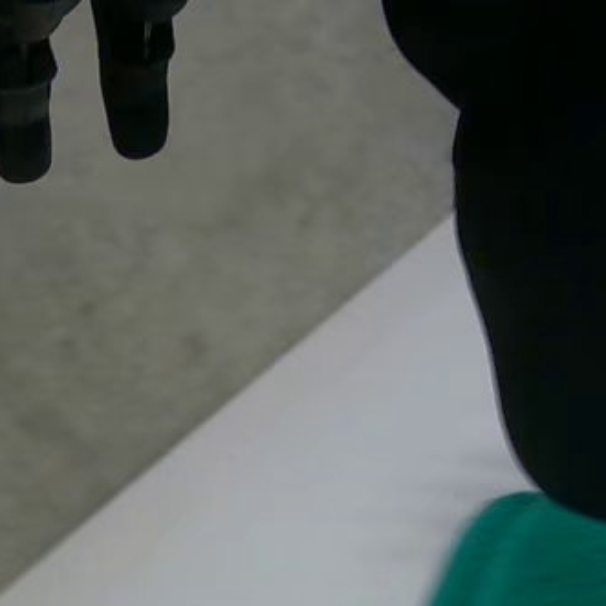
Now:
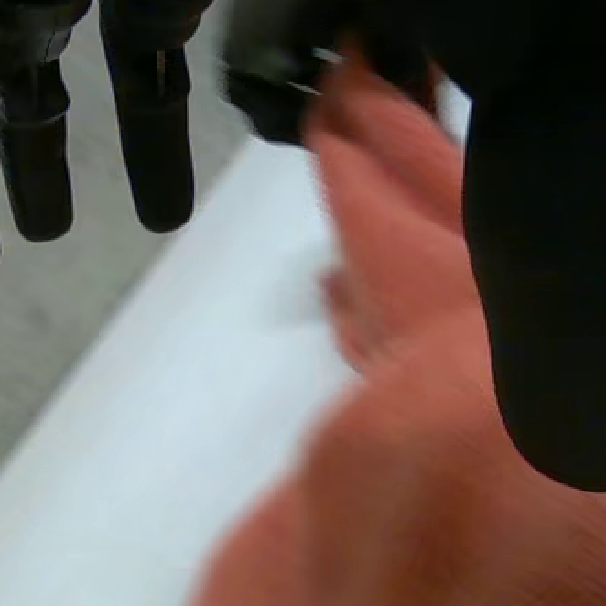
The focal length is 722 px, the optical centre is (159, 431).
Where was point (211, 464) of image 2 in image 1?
[389, 537]
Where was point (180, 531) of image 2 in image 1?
[343, 604]
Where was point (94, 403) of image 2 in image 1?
[240, 444]
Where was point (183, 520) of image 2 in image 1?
[349, 592]
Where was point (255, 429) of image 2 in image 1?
[450, 510]
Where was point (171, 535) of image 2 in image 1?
[331, 605]
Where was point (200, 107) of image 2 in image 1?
[402, 170]
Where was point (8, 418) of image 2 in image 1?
[142, 439]
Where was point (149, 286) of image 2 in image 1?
[314, 338]
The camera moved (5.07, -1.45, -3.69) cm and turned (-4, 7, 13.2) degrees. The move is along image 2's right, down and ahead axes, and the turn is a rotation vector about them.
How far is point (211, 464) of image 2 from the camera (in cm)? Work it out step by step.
Same point in image 1: (389, 537)
Lens distortion: small
Without the rotation = (389, 537) rotated by (4, -7, -13.2) degrees = (306, 441)
Shift in x = 306 - 211 = 95 px
Pixels from centre = 306 - 159 = 147 px
Depth = (focal length * move right - pixels from centre * move ahead) / shift = (722 * 5.07 - 147 * (-3.69)) / 95 = (3660.54 - (-542.43)) / 95 = 4202.97 / 95 = 44.2 cm
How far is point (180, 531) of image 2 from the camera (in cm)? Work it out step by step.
Same point in image 1: (343, 604)
Lens distortion: small
Without the rotation = (343, 604) rotated by (4, -7, -13.2) degrees = (278, 513)
Shift in x = 278 - 180 = 98 px
Pixels from centre = 278 - 159 = 119 px
Depth = (focal length * move right - pixels from centre * move ahead) / shift = (722 * 5.07 - 119 * (-3.69)) / 98 = (3660.54 - (-439.11)) / 98 = 4099.65 / 98 = 41.8 cm
